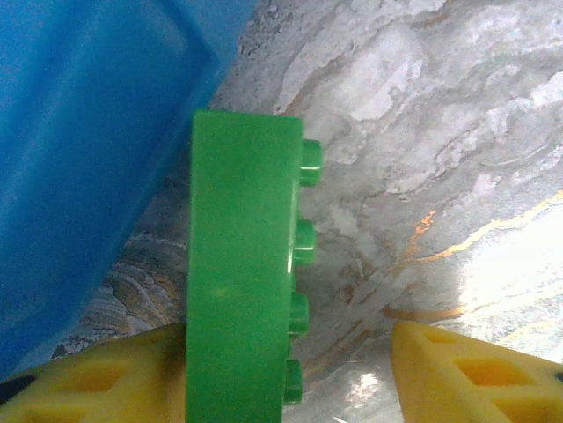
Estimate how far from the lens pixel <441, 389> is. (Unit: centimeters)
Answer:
Close to 6.4 centimeters.
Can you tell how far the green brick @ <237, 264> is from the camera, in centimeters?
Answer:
Approximately 6.3 centimeters.
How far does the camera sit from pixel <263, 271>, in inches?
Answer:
It's 2.5 inches away.
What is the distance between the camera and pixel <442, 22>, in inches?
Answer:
It's about 3.2 inches away.
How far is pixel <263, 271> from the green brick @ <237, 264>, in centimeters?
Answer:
Best guess: 0.5 centimeters.
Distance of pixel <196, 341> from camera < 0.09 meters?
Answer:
Yes
